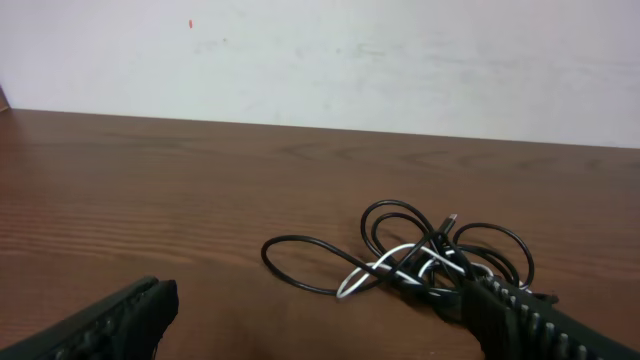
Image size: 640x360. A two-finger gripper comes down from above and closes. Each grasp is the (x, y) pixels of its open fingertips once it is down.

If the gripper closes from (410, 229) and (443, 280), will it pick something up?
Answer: Yes

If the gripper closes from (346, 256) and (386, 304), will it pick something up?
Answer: No

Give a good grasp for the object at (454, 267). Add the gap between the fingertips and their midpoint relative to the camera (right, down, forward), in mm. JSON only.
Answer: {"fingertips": [[348, 291], [362, 259]], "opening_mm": 40, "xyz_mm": [29, 81, 279]}

